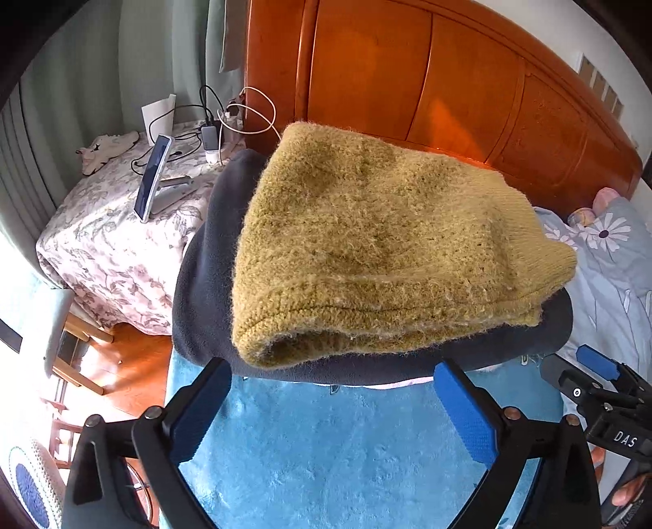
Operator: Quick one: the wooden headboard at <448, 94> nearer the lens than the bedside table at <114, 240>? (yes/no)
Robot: no
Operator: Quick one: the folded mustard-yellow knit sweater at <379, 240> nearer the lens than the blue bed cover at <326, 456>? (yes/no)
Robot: yes
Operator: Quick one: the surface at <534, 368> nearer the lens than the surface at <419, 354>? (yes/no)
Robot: no
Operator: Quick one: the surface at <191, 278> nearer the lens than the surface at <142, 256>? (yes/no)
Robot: yes
